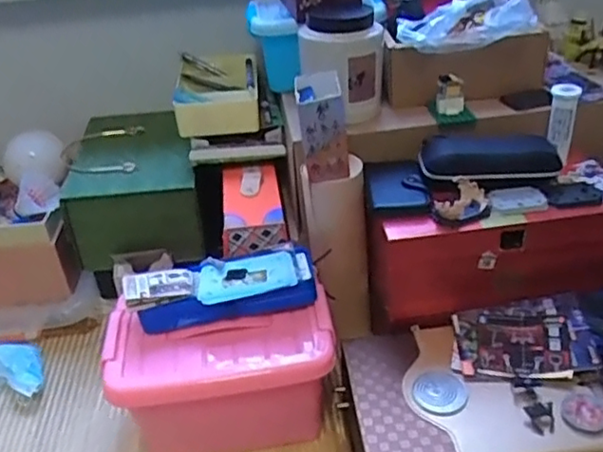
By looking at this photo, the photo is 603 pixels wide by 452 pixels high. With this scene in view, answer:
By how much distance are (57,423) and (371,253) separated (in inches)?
17.85

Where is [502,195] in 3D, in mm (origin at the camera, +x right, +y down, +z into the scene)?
(234, -36, 728)

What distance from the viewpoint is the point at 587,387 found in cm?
67.1

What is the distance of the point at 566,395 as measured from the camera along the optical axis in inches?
26.37

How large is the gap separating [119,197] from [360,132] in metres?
0.348

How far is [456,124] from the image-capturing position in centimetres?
78.5

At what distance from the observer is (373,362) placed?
731 mm

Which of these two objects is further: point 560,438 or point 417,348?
point 417,348

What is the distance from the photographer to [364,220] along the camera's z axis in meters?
0.767

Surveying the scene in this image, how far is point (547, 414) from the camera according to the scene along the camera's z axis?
2.108 feet

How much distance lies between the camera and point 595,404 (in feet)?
2.149

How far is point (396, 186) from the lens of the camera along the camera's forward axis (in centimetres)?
76.9

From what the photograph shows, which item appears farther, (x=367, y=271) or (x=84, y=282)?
(x=84, y=282)

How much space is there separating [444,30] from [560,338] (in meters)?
0.408

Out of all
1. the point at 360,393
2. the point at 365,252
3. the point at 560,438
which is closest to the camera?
the point at 560,438

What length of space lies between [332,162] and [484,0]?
1.105 feet

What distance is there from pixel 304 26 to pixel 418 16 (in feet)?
0.526

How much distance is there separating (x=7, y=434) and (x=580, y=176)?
0.785 meters

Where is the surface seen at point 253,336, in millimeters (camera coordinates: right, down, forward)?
(-58, 132, 752)

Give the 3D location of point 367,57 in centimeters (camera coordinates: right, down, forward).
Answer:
(8.2, -20.9, 78.0)

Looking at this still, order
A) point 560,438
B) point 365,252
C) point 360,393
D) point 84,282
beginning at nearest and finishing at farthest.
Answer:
point 560,438
point 360,393
point 365,252
point 84,282

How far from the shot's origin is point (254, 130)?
0.927 metres

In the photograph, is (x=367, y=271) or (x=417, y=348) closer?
(x=417, y=348)
